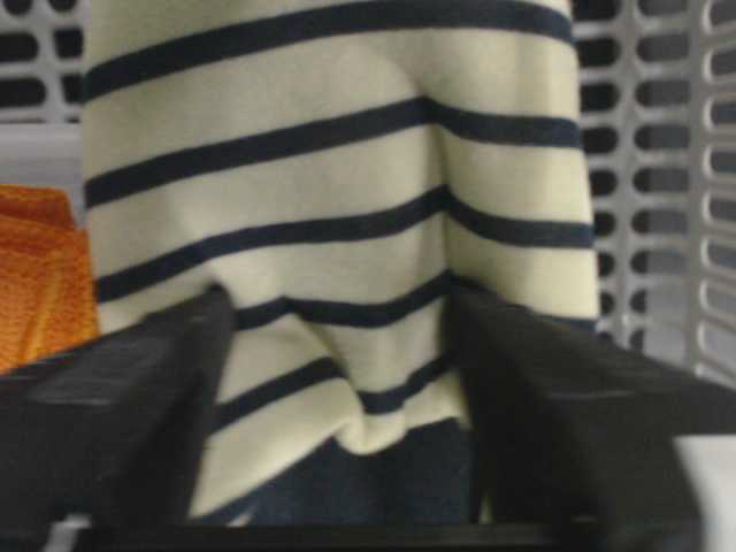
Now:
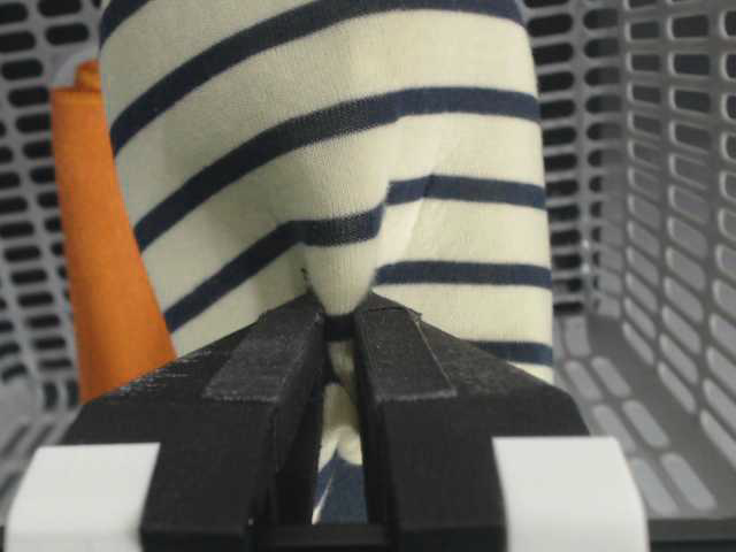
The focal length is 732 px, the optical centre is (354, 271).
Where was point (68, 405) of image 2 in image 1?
out of view
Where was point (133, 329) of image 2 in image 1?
out of view
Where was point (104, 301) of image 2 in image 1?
out of view
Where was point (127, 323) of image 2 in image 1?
out of view
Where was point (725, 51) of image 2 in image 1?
out of view
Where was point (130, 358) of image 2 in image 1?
out of view
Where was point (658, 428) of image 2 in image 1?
out of view
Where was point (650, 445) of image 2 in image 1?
out of view
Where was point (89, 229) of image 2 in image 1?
out of view
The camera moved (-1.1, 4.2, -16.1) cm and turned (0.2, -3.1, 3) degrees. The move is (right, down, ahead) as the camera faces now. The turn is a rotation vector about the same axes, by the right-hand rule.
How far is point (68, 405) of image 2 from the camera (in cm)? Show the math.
Match in image 1: out of view, so can't triangulate
Depth ~ 45.6 cm
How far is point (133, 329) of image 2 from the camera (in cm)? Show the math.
Match in image 1: out of view, so can't triangulate
Depth ~ 32.7 cm
